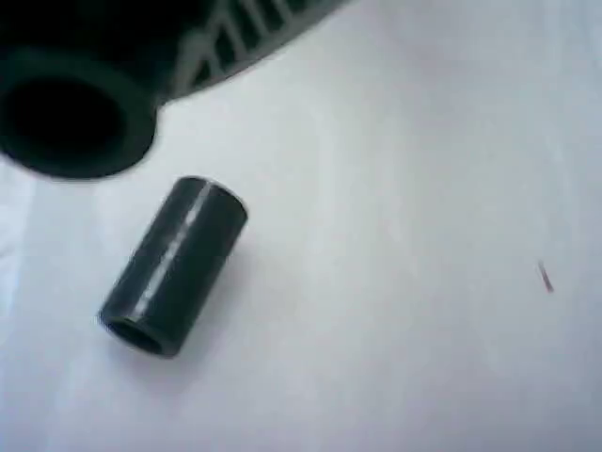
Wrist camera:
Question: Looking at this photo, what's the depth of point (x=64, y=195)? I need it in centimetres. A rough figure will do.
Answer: Around 10 centimetres.

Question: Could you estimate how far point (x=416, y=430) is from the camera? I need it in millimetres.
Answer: 94 millimetres.

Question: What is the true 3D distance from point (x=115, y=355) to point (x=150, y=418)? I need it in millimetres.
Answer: Estimated: 15 millimetres.

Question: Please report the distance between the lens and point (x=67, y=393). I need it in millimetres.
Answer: Depth: 84 millimetres.

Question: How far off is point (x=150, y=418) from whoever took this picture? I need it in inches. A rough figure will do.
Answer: Approximately 3 inches.

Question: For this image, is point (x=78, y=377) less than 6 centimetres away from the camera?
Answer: No.

